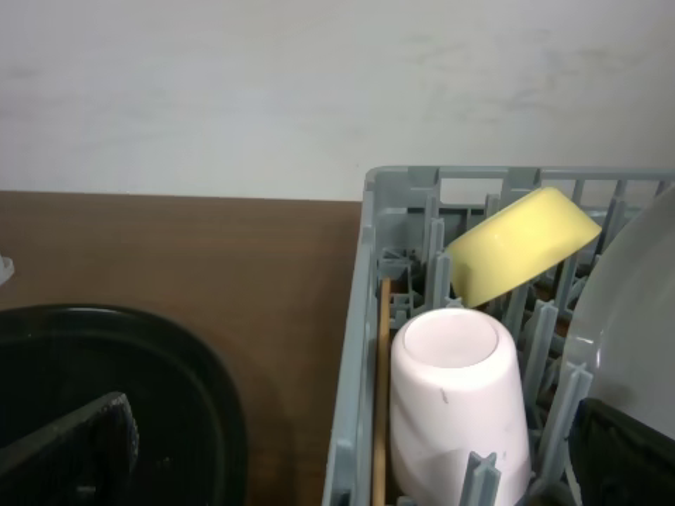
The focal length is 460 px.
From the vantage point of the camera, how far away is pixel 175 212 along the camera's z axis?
619 mm

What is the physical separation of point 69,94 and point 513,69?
1.892 ft

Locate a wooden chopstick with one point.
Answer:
(384, 380)

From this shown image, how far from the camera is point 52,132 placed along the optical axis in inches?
25.78

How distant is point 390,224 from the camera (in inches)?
18.13

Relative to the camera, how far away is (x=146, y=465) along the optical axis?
11.01 inches

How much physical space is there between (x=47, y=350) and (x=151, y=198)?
0.33 metres

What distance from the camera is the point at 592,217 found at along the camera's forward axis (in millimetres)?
427

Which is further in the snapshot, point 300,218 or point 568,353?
point 300,218

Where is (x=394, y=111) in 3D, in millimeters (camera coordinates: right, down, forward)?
(72, -177, 569)

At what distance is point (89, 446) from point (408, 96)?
544mm

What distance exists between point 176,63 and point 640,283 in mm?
563

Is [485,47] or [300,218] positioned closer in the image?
[485,47]

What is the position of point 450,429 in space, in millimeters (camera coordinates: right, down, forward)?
(51, 79, 204)

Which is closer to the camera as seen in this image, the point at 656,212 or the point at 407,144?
the point at 656,212

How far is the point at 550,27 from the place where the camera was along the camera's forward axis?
0.50 m

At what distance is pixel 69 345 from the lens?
380 millimetres

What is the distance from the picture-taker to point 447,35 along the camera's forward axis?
1.700ft
